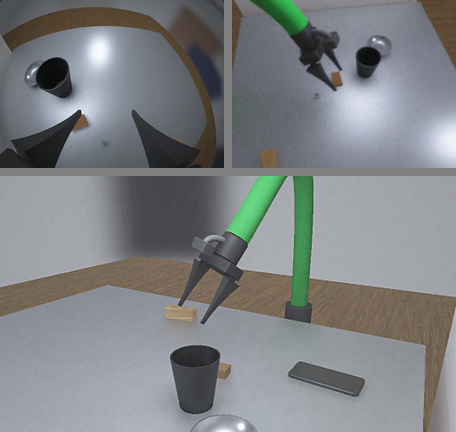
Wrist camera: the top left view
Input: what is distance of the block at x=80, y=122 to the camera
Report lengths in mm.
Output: Approx. 206mm
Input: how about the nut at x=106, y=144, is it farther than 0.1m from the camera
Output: Yes
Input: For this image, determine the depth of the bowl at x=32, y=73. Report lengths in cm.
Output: Approx. 23.9cm
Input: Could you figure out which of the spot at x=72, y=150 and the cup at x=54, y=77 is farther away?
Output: The cup at x=54, y=77
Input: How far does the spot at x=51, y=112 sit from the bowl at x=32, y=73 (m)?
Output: Approx. 0.186m
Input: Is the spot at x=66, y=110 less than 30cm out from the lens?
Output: Yes
